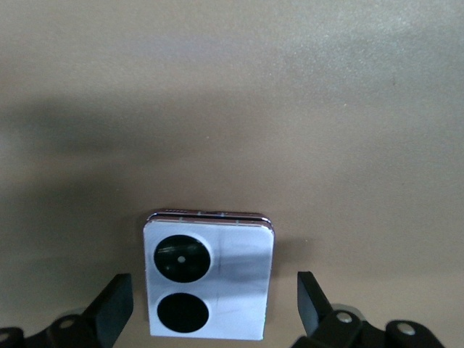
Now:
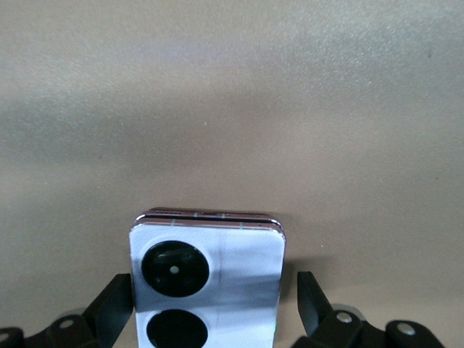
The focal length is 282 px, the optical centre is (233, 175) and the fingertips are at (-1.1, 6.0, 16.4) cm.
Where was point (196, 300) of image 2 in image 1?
[199, 285]
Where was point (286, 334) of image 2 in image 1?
[276, 315]
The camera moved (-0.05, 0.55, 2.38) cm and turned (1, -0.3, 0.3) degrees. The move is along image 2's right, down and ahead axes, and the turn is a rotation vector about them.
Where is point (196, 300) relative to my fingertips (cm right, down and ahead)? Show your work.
Match in image 1: (199, 285)
Lens distortion: small
Without the rotation = (199, 285) rotated by (-1, 0.3, -0.3) degrees = (201, 291)
Disparity in y = 291 - 300 = -9 px, too small to triangulate
Depth by eye ≈ 13.4 cm
Right of the camera = (x - centre x) * depth / focal length = (196 - 233) * 13.4 / 282 = -1.8 cm
Down from the camera = (y - centre y) * depth / focal length = (300 - 175) * 13.4 / 282 = 5.9 cm
Offset = (right, down, depth) - fingertips = (-1.8, 5.9, 13.4) - (-1.1, 6.0, 16.4) = (-0.7, -0.1, -3.0) cm
Between the fingers? maybe
